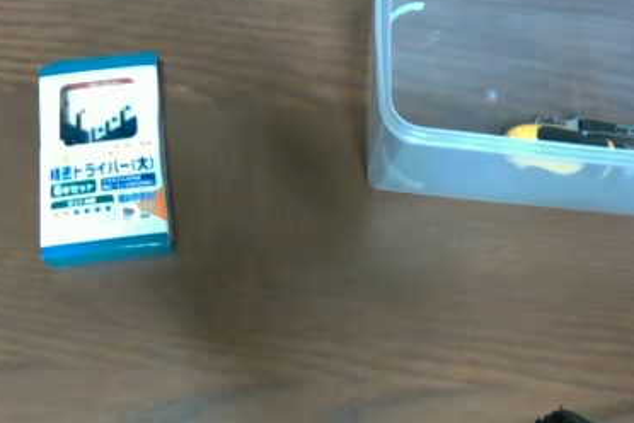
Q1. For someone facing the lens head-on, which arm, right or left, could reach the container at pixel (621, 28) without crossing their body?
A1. left

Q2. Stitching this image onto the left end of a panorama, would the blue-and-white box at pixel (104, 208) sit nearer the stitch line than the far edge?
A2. no

